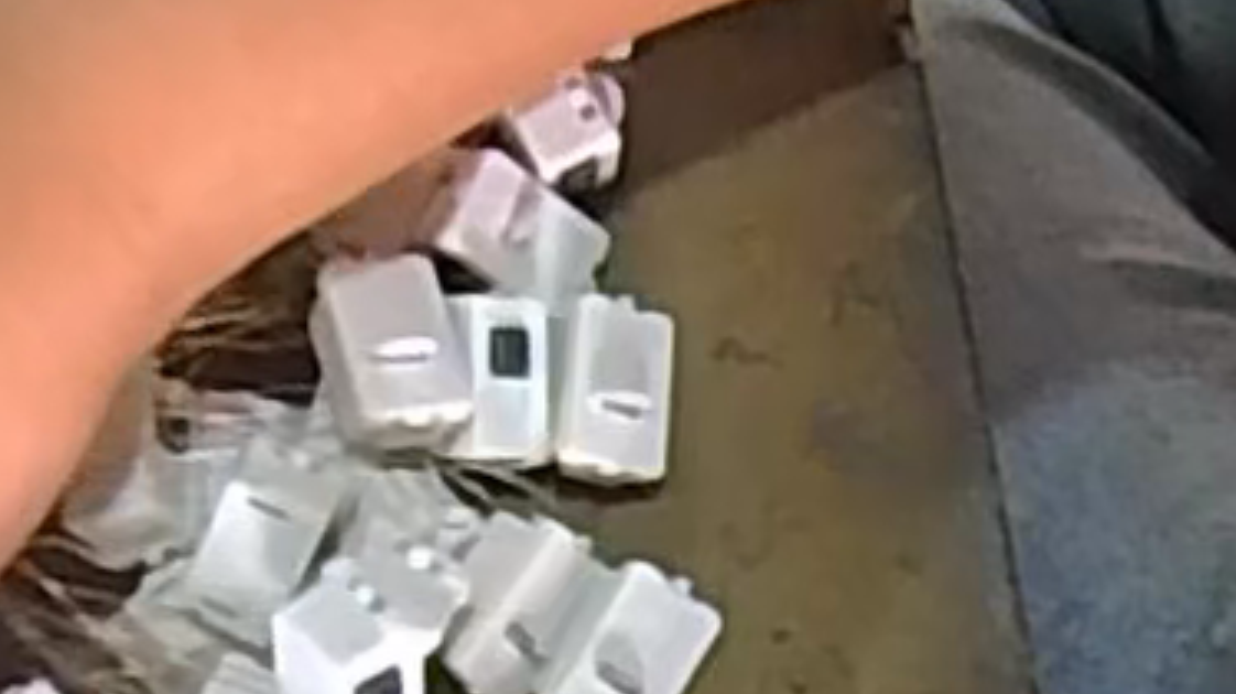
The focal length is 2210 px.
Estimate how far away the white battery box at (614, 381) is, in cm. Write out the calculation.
Endpoints: (624, 296), (608, 491)
Physical size ≈ 3.0 cm
Size in pixels = √((624 − 608)² + (491 − 296)²) = 196 px
Distance from the camera = focal length × physical size / size in pixels = 2210 × 3.0 / 196 = 33.8 cm
